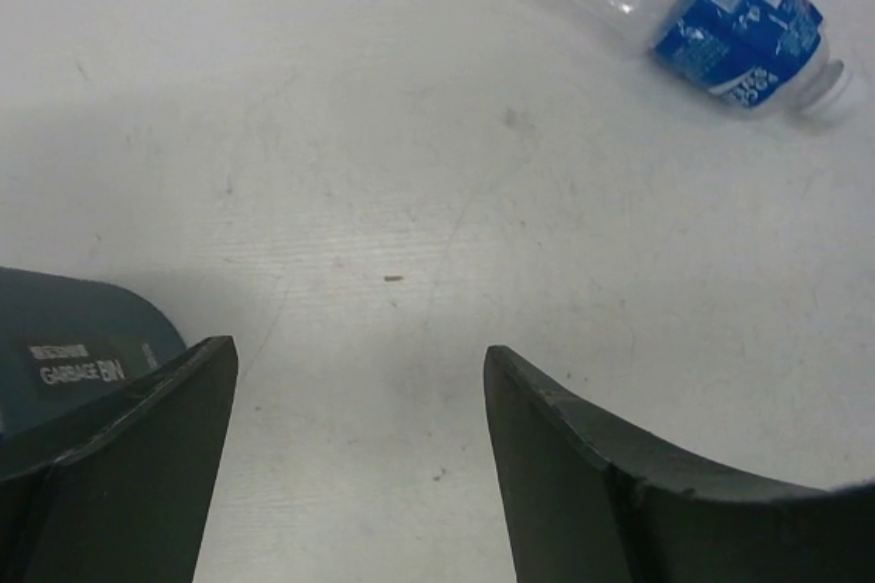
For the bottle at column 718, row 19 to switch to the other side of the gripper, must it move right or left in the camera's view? Left.
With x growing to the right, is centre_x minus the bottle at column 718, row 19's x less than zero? Yes.
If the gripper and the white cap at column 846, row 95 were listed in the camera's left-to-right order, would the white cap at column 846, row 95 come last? Yes.
